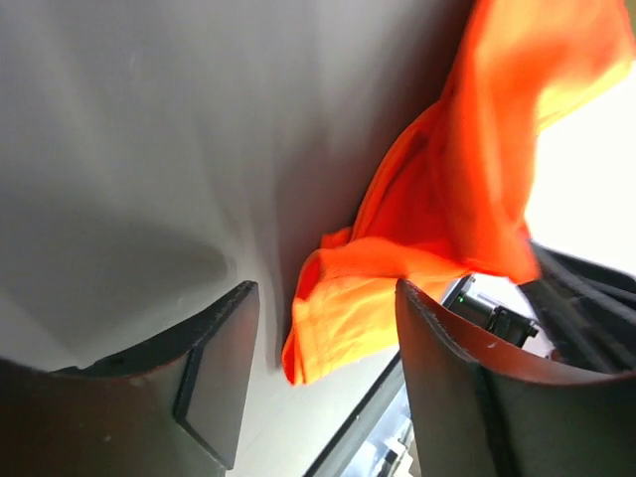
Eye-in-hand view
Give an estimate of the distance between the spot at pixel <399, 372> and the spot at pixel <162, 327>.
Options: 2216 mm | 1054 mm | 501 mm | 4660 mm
501 mm

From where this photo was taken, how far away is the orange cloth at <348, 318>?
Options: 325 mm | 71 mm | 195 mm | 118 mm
195 mm

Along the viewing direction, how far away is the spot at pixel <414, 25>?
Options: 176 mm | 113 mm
176 mm

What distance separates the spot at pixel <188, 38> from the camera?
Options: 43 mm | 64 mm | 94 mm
94 mm

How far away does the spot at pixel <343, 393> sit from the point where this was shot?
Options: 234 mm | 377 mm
377 mm

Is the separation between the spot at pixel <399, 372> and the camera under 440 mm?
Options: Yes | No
No

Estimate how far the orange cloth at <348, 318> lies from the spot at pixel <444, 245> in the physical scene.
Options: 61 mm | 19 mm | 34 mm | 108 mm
61 mm

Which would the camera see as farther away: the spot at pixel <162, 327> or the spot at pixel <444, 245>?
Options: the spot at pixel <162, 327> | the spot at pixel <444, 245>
the spot at pixel <444, 245>

